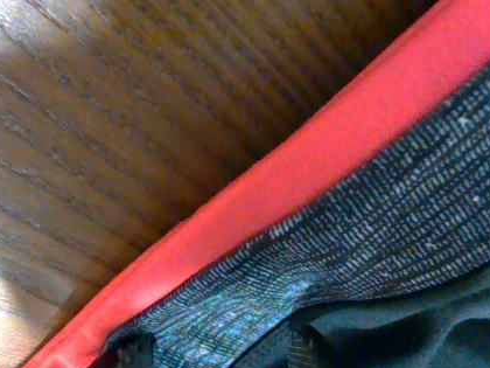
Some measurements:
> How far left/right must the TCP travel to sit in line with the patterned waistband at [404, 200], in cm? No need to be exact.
right: 4
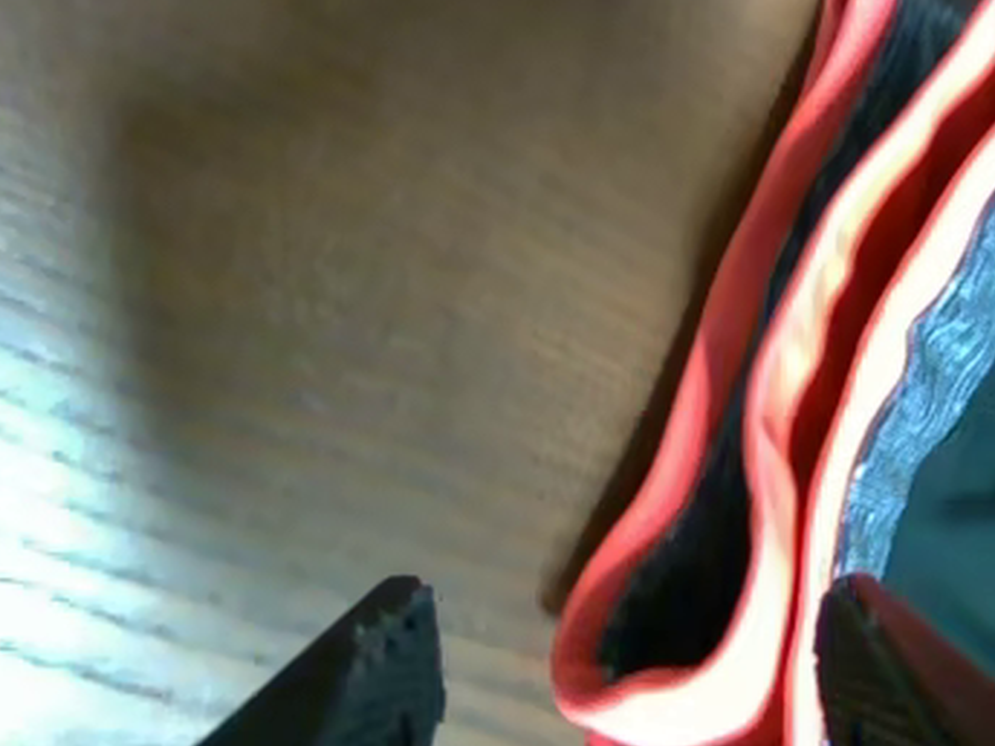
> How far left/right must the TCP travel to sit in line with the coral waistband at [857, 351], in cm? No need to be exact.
right: 4
